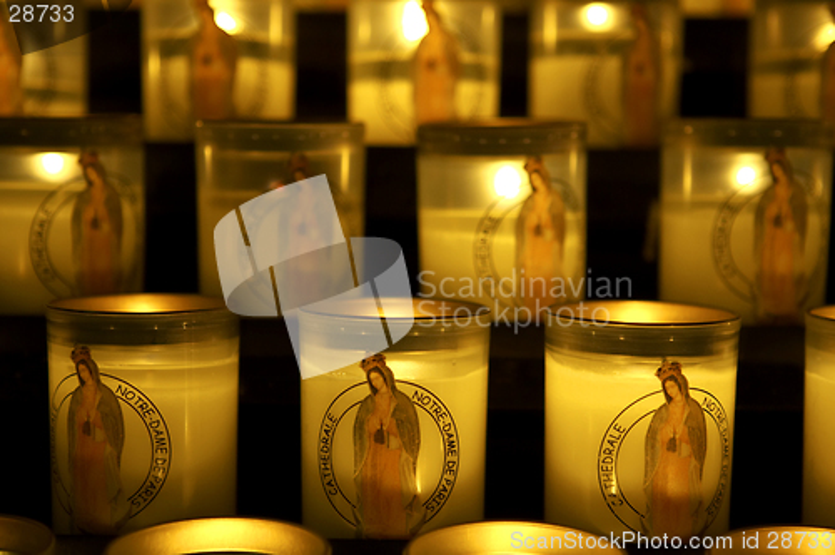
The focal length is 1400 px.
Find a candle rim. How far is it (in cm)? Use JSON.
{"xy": [642, 321], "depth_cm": 48.0}
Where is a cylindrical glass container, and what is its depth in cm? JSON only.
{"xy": [141, 410], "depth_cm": 44.7}
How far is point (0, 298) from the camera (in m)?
0.513
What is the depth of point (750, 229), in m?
0.507
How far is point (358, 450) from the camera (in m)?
0.441
